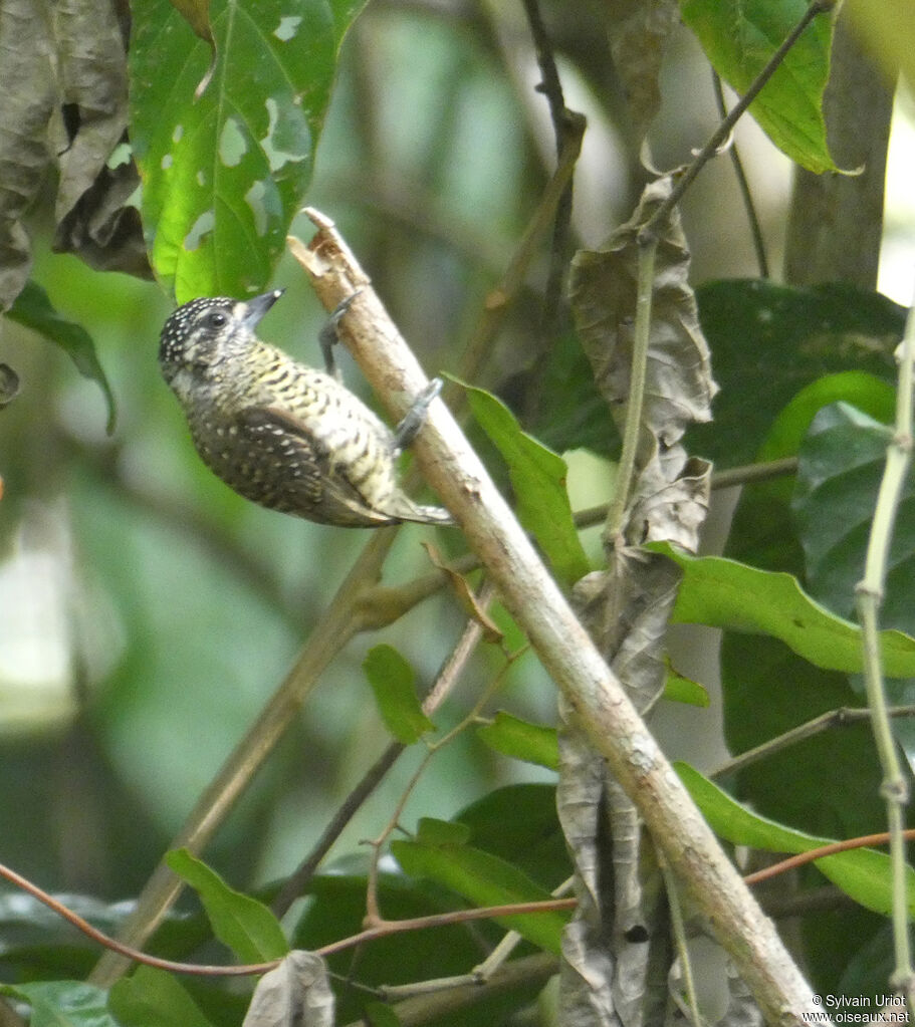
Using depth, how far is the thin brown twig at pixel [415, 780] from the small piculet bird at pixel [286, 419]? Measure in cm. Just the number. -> 14.7
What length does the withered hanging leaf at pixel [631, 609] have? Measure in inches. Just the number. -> 7.5
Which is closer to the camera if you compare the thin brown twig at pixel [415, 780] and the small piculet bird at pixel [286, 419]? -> thin brown twig
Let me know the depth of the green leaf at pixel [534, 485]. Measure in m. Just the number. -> 0.443
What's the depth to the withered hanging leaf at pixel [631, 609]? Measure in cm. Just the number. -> 43.1
